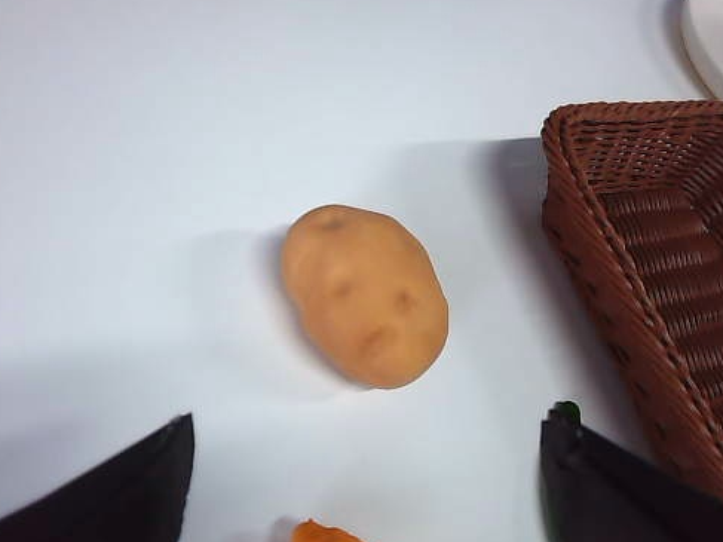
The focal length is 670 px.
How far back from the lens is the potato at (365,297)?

Approximately 11.4 in

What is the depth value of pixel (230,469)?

Approximately 11.5 in

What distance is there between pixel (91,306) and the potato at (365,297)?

Approximately 4.9 in

